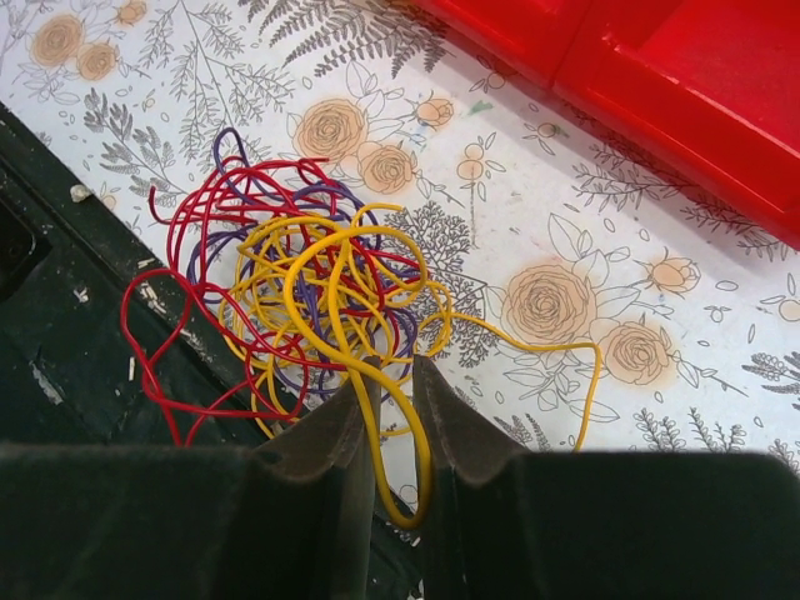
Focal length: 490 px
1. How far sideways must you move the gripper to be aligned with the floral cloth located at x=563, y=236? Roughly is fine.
Right: 8 centimeters.
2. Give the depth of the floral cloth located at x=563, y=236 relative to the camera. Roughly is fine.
23 centimeters.
